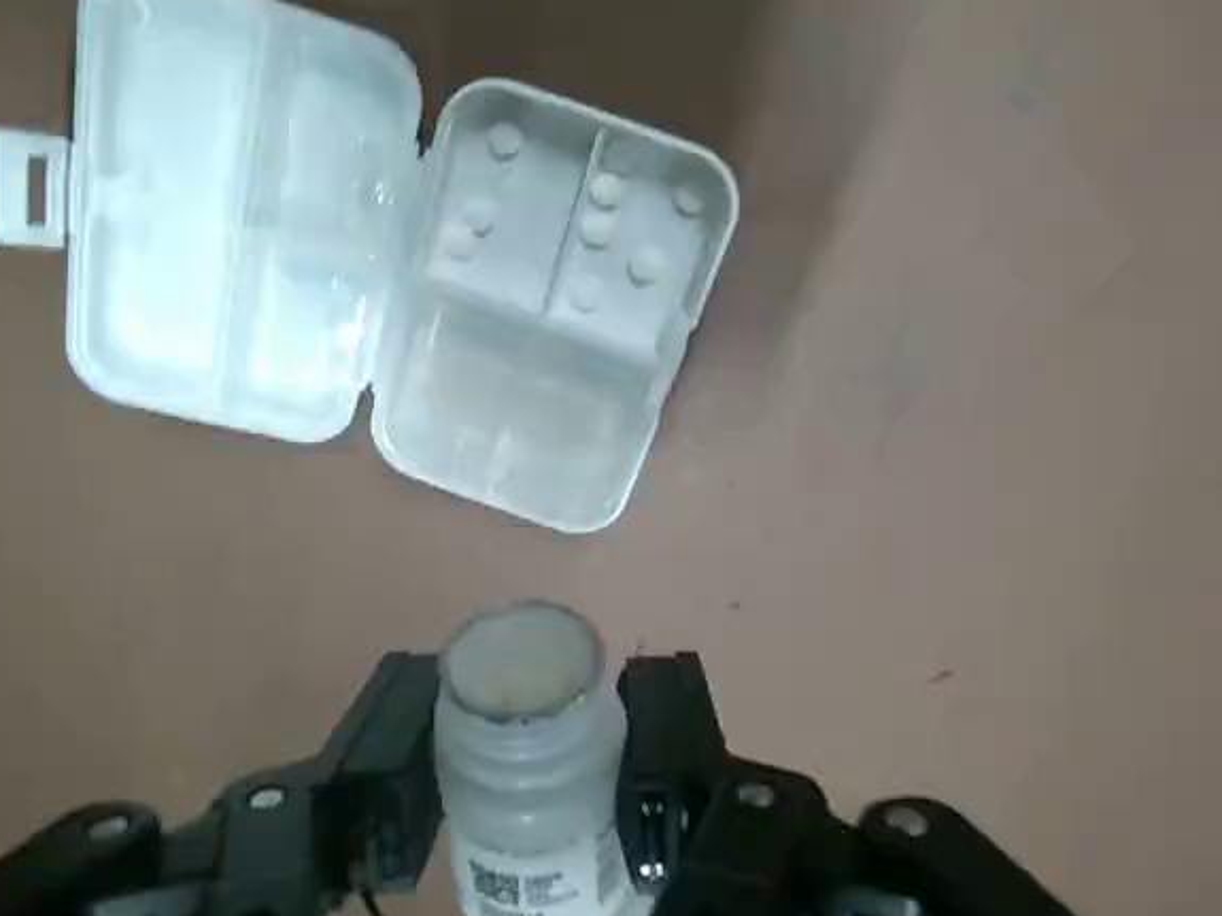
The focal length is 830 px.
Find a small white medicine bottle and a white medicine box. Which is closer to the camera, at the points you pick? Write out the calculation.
Small white medicine bottle: pixel (519, 755), depth: about 11.0 cm
White medicine box: pixel (538, 321), depth: about 21.2 cm
Compare the depths: 11.0 < 21.2
Closer: small white medicine bottle
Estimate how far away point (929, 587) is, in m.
0.266
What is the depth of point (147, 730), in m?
0.309
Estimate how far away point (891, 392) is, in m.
0.236
